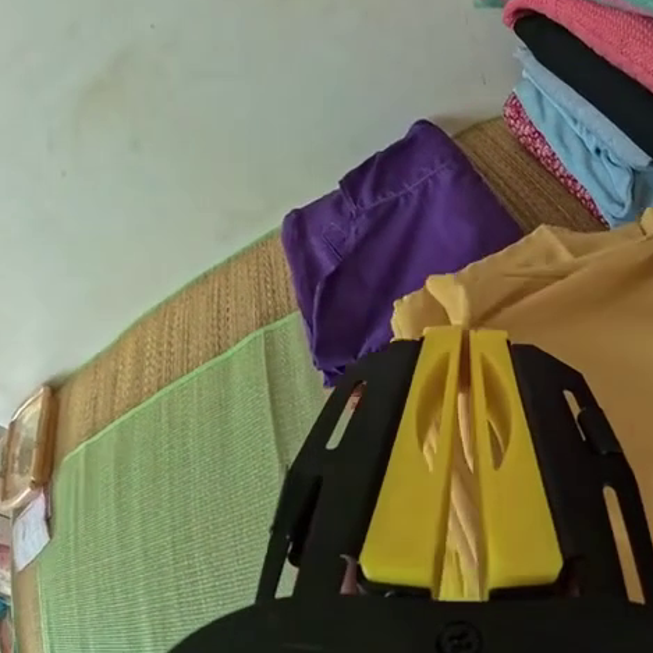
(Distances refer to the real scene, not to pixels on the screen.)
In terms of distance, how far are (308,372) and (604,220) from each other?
0.59m

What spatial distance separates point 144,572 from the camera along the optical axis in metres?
0.73

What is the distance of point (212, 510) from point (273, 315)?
41.8 cm

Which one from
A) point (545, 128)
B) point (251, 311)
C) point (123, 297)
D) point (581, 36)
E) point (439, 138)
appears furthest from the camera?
point (123, 297)

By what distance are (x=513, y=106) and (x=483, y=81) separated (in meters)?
0.17

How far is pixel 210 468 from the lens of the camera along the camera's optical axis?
0.75 metres

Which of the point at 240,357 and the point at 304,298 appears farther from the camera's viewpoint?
the point at 240,357

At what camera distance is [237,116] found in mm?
814

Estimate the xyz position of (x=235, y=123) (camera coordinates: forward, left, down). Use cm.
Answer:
(82.8, 22.8, -44.5)

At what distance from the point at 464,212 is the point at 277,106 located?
512mm

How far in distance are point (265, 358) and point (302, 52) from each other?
63.7 centimetres

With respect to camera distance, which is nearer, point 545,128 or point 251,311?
point 545,128

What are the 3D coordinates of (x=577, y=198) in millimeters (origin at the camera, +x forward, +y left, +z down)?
(570, -432, -240)

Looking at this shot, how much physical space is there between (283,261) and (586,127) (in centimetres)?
72.4

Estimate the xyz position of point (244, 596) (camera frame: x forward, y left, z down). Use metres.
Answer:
(0.582, 0.172, 0.446)

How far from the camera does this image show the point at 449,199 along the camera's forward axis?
601mm

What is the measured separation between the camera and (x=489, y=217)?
1.780ft

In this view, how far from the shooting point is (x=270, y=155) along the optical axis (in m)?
0.90

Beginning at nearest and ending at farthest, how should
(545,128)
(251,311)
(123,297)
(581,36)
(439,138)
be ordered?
(581,36)
(545,128)
(439,138)
(251,311)
(123,297)

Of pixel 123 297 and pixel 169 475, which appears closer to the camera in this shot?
pixel 169 475

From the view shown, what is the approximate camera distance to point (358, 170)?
2.485 feet

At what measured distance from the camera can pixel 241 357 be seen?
0.86 m

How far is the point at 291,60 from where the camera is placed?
0.73 m
